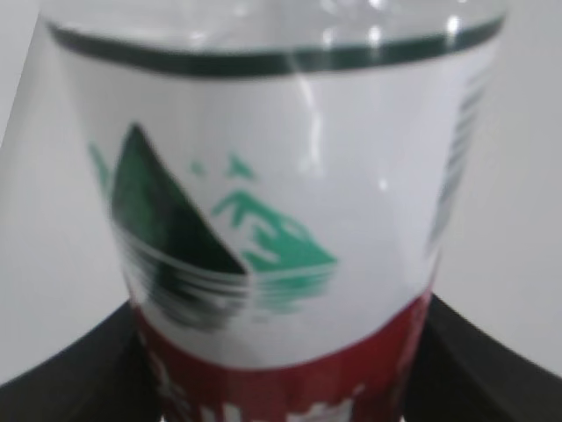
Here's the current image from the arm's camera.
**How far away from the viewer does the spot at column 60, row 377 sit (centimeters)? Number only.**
6.9

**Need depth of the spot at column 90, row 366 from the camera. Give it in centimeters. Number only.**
7.3

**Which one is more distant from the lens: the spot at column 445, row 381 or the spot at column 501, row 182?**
spot at column 501, row 182

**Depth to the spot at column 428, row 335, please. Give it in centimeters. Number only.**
8.9

